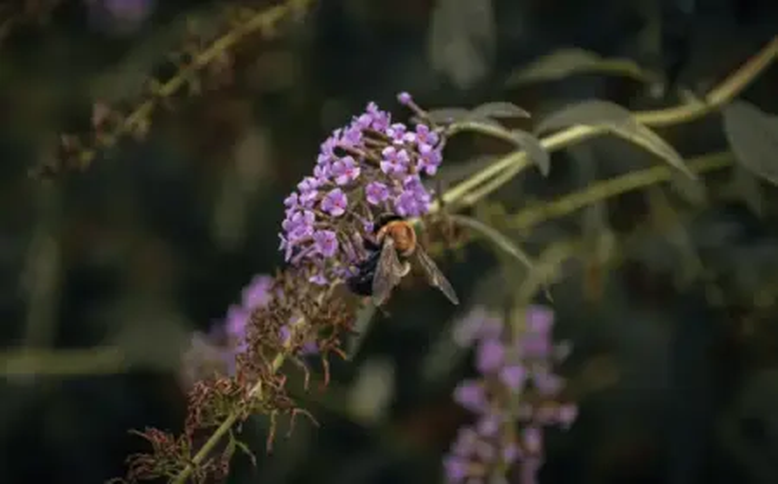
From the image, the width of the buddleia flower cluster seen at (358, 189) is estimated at 0.03 meters.
